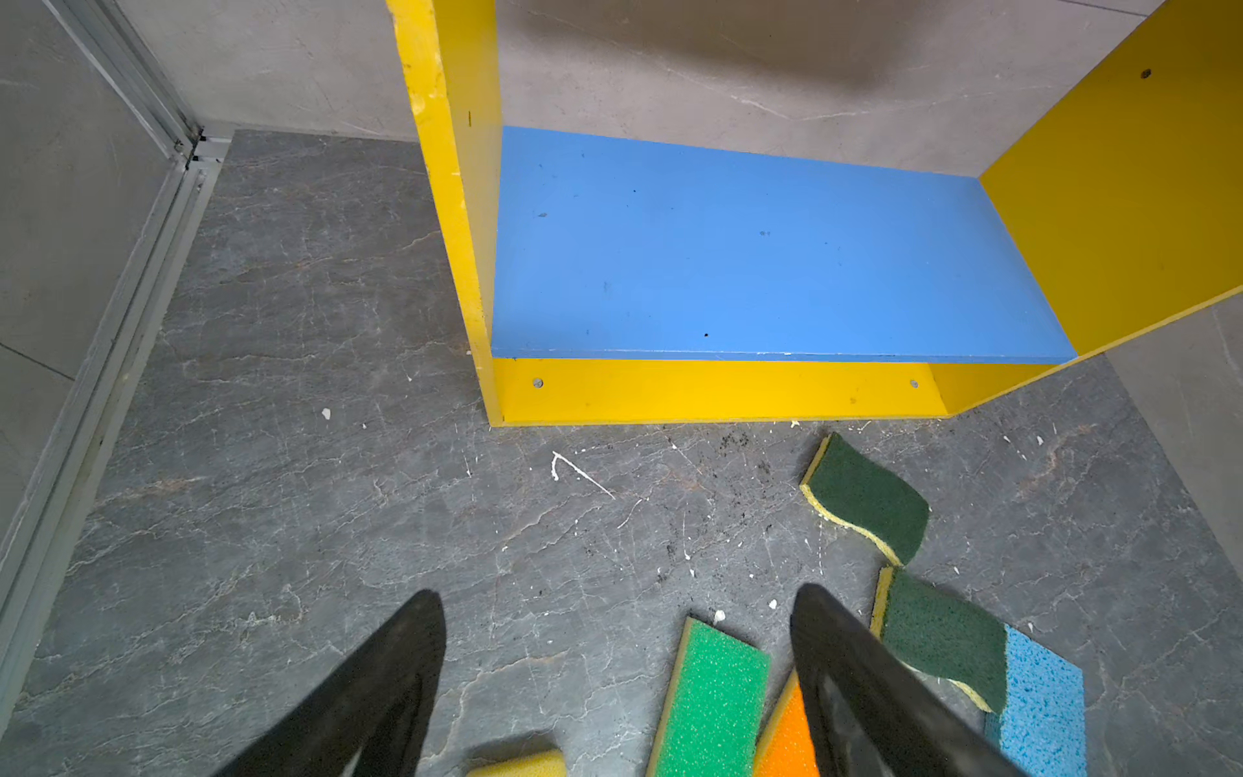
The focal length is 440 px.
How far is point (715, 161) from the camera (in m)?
0.396
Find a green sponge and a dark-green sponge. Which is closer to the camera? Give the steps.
Green sponge: at (852, 489), depth ≈ 41.7 cm
Dark-green sponge: at (934, 629), depth ≈ 37.8 cm
Compare the depths: 37.8 < 41.7
Closer to the camera: dark-green sponge
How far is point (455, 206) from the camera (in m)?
0.176
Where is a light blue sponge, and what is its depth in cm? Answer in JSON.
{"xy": [1038, 732], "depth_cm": 36.5}
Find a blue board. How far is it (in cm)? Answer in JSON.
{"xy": [671, 252], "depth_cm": 34.2}
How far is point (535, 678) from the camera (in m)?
0.331
